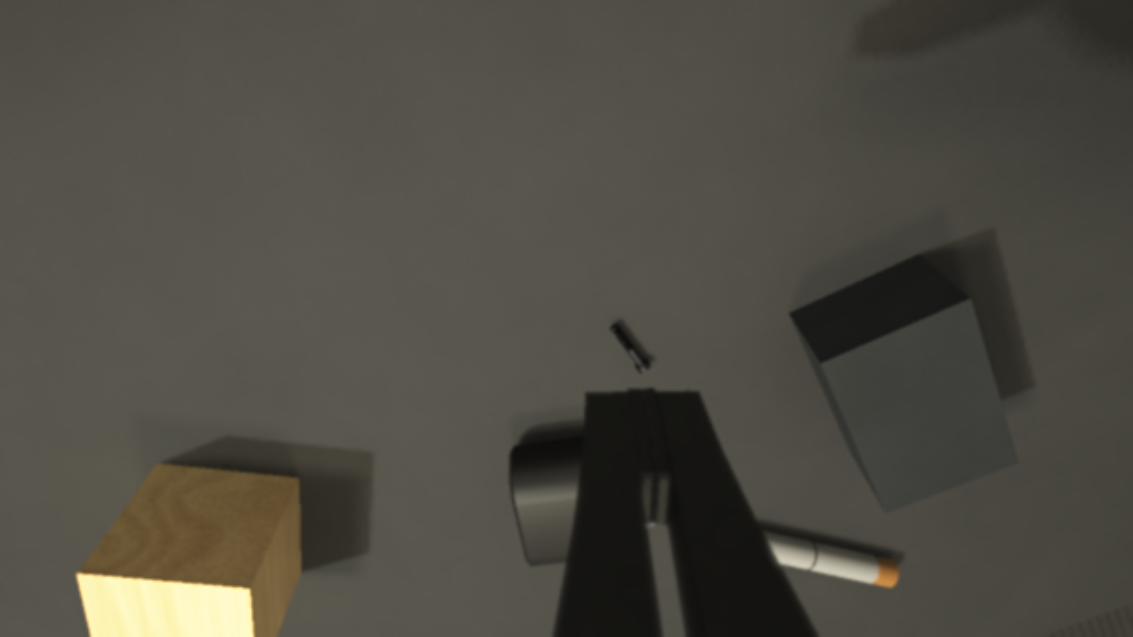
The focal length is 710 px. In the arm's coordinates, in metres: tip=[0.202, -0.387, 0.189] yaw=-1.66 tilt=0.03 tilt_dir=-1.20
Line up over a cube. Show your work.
Cube: at (197, 558)
Where the gripper would land: (593, 173)
Offset right in the image ≈ -0.121 m
Offset up in the image ≈ -0.105 m
Image right, in the arm's axes = (cos(yaw), sin(yaw)) = (cos(-1.66), sin(-1.66)) = (-0.089, -0.996)
Image up, in the arm's axes = (-sin(yaw), cos(yaw)) = (0.996, -0.089)
Move = offset right × image right + offset up × image up = -0.121 × (-0.089, -0.996) + (-0.105) × (0.996, -0.089) = (-0.094, 0.130) m
Target = tip + move = (0.202, -0.387) + (-0.094, 0.130) = (0.108, -0.257) m
Length of the move = √((-0.094)² + 0.130²) = 0.160 m
Already lined up (within 0.02 m)? 0.160 ≥ 0.02, so no
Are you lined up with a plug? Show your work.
Plug: at (546, 496)
Where the gripper would land: (593, 173)
Offset right in the image ≈ -0.015 m
Offset up in the image ≈ -0.097 m
Image right, in the arm's axes = (cos(yaw), sin(yaw)) = (cos(-1.66), sin(-1.66)) = (-0.089, -0.996)
Image up, in the arm's axes = (-sin(yaw), cos(yaw)) = (0.996, -0.089)
Move = offset right × image right + offset up × image up = -0.015 × (-0.089, -0.996) + (-0.097) × (0.996, -0.089) = (-0.095, 0.024) m
Target = tip + move = (0.202, -0.387) + (-0.095, 0.024) = (0.107, -0.363) m
Length of the move = √((-0.095)² + 0.024²) = 0.098 m
Lined up (within 0.02 m)? 0.098 ≥ 0.02, so no
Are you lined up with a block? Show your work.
Block: at (909, 381)
Where the gripper would land: (593, 173)
Offset right in the image ≈ 0.088 m
Offset up in the image ≈ -0.052 m
Image right, in the arm's axes = (cos(yaw), sin(yaw)) = (cos(-1.66), sin(-1.66)) = (-0.089, -0.996)
Image up, in the arm's axes = (-sin(yaw), cos(yaw)) = (0.996, -0.089)
Move = offset right × image right + offset up × image up = 0.088 × (-0.089, -0.996) + (-0.052) × (0.996, -0.089) = (-0.060, -0.083) m
Target = tip + move = (0.202, -0.387) + (-0.060, -0.083) = (0.142, -0.470) m
Length of the move = √((-0.060)² + (-0.083)²) = 0.102 m
Lined up (within 0.02 m)? 0.102 ≥ 0.02, so no
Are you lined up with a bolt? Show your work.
Bolt: at (631, 349)
Where the gripper would land: (593, 173)
Offset right in the image ≈ 0.012 m
Offset up in the image ≈ -0.056 m
Image right, in the arm's axes = (cos(yaw), sin(yaw)) = (cos(-1.66), sin(-1.66)) = (-0.089, -0.996)
Image up, in the arm's axes = (-sin(yaw), cos(yaw)) = (0.996, -0.089)
Move = offset right × image right + offset up × image up = 0.012 × (-0.089, -0.996) + (-0.056) × (0.996, -0.089) = (-0.057, -0.007) m
Target = tip + move = (0.202, -0.387) + (-0.057, -0.007) = (0.145, -0.394) m
Length of the move = √((-0.057)² + (-0.007)²) = 0.057 m
Lined up (within 0.02 m)? 0.057 ≥ 0.02, so no
